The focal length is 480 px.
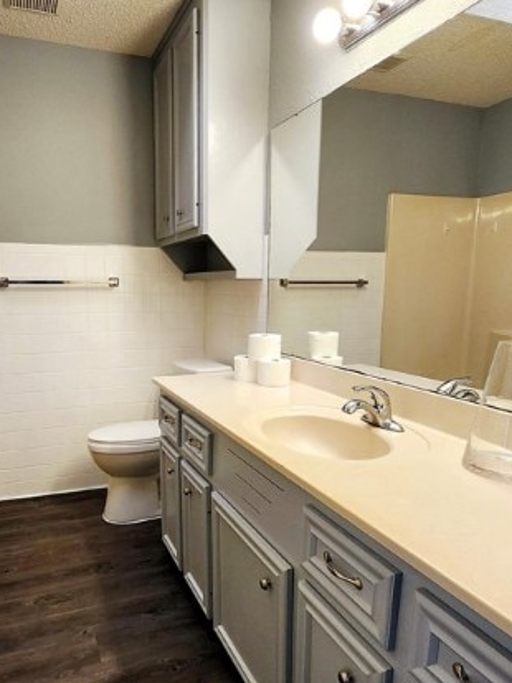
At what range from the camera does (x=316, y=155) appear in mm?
1896

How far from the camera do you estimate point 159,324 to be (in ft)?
9.11

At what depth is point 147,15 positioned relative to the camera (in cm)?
223

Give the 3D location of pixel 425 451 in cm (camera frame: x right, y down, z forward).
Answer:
(39, 27, 121)

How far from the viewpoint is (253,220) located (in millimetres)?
2145

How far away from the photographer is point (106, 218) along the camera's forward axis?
102 inches

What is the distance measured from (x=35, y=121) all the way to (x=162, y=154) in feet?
2.21

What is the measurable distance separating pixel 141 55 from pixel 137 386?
182cm

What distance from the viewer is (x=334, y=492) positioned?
0.93 metres

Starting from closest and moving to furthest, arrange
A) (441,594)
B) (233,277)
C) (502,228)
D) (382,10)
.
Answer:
(441,594)
(502,228)
(382,10)
(233,277)

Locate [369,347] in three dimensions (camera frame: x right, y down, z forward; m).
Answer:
(0.36, 0.03, 1.70)

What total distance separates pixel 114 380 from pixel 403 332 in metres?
1.72

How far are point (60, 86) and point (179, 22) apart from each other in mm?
702

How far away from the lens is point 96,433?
2233 millimetres

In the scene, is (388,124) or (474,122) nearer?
(474,122)

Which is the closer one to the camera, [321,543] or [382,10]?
[321,543]

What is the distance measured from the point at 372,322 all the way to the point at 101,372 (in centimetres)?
161

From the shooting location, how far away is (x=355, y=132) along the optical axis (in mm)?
1720

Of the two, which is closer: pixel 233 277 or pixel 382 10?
pixel 382 10

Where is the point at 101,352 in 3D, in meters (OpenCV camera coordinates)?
(-0.90, 0.07, 2.64)

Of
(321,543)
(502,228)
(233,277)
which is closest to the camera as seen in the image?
(321,543)

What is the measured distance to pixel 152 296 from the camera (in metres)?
2.75

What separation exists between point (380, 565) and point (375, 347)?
937 millimetres
